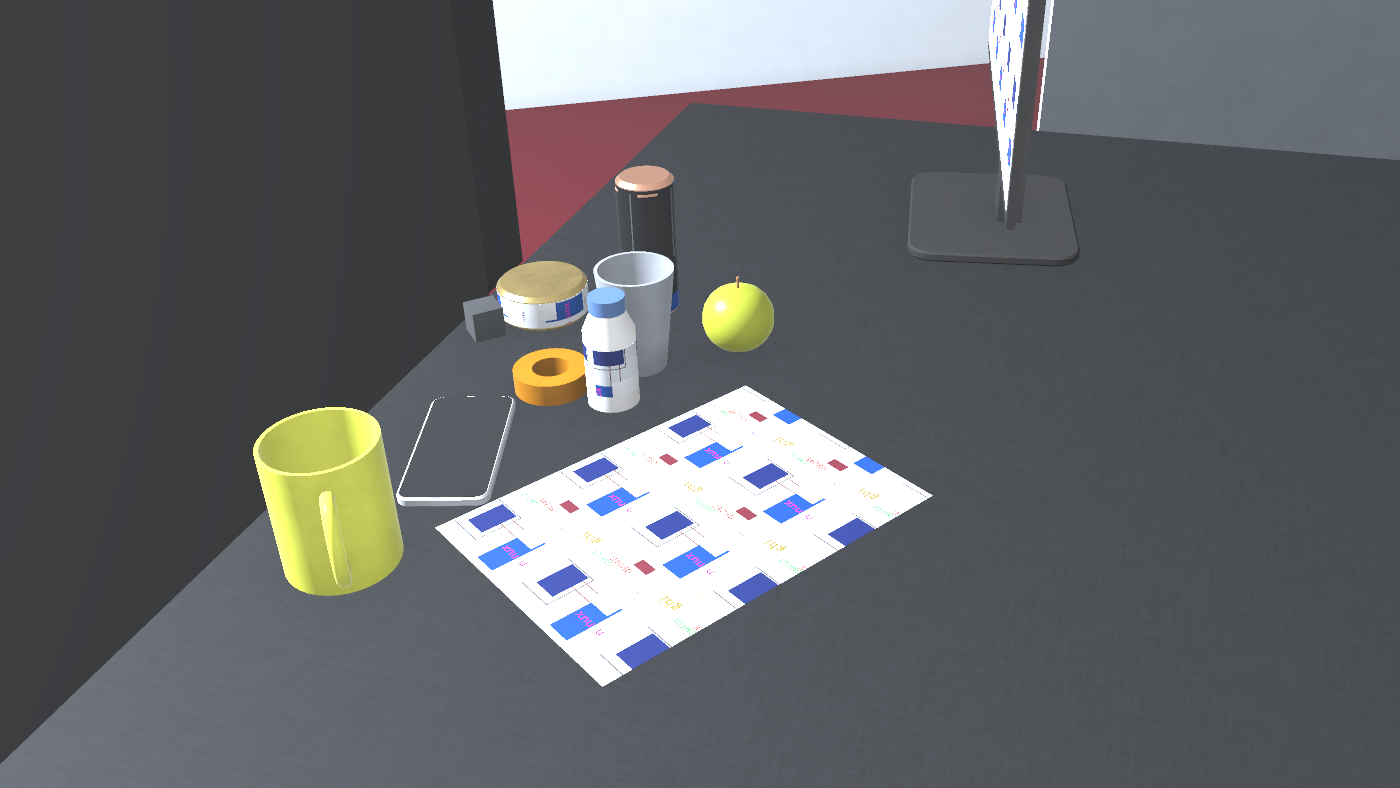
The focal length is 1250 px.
Given 30 inches, is the cube located at (484, 318) nearer the camera than that?
no
Given 30 inches, is the cup located at (643, 301) nearer the camera than that?
no
Given 19 inches, is the mug located at (330, 500) nearer the camera than that?
no
Given 100 inches, is the spot at pixel (394, 375) nearer the camera than that?
yes
Given 80 inches, is the spot at pixel (726, 301) nearer the camera than that?
yes
Given 98 inches, is the spot at pixel (620, 359) nearer the camera than that?
yes
